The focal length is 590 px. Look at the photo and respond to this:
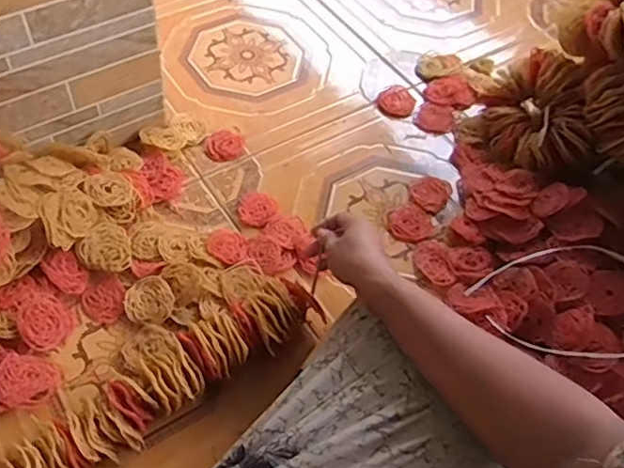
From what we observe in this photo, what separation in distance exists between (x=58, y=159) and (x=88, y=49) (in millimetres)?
145

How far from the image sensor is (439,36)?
111.3cm

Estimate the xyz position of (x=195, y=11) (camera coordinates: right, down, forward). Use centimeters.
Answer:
(-21.5, -40.3, 108.1)

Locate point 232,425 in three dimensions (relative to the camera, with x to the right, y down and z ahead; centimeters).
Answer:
(-8.8, 21.2, 63.9)

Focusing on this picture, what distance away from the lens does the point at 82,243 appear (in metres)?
0.711

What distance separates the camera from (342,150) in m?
0.913

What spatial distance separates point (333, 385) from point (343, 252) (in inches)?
5.28

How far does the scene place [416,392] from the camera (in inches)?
21.34

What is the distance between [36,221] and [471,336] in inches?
19.38

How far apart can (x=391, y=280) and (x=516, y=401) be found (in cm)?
15.3

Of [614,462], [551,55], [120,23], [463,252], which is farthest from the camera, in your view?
[551,55]

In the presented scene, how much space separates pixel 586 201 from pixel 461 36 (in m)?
0.450

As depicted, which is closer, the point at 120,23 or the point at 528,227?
the point at 120,23

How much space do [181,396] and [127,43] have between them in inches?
17.67

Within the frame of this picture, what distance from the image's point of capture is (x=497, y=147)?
2.975ft

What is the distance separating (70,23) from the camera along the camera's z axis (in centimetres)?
67.5

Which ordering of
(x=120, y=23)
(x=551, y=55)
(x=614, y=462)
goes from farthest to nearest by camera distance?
(x=551, y=55) → (x=120, y=23) → (x=614, y=462)

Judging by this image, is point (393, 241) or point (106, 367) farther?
point (393, 241)

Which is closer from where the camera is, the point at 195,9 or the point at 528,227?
the point at 528,227

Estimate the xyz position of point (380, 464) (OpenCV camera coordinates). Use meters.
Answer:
(0.058, 0.201, 0.512)

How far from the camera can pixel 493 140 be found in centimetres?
91.5

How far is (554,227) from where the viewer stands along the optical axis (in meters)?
0.804

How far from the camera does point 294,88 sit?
98.4cm
